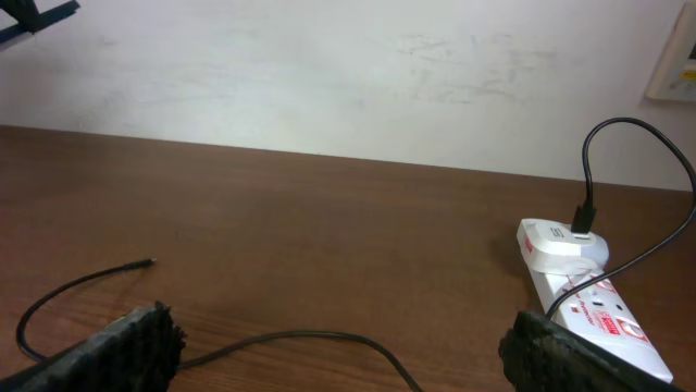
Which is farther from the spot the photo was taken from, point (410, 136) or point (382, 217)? Point (410, 136)
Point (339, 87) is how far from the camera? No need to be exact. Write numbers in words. Fifty-eight centimetres
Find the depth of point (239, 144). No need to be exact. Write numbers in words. Sixty-seven centimetres
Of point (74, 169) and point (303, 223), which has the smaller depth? Point (303, 223)
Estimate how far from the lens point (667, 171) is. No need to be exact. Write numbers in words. Fifty-six centimetres
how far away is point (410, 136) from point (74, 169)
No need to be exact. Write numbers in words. Fifty-five centimetres
